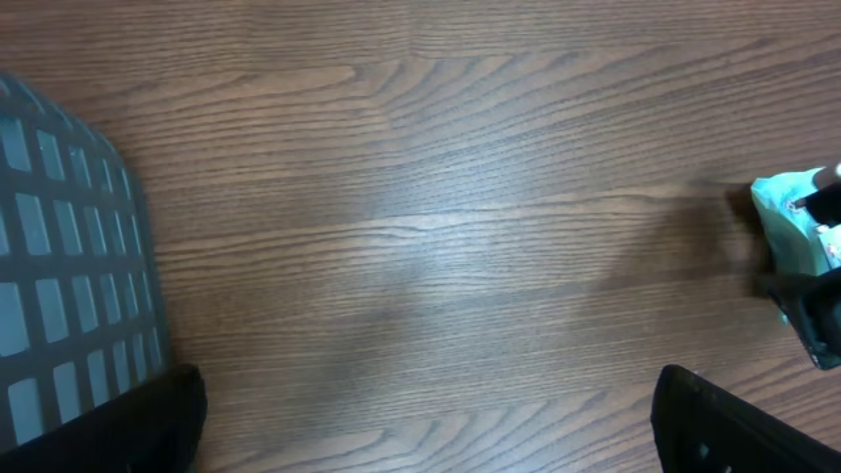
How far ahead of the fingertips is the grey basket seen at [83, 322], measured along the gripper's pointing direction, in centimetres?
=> 9.3
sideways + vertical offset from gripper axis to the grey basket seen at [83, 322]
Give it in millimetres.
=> left 162; down 54
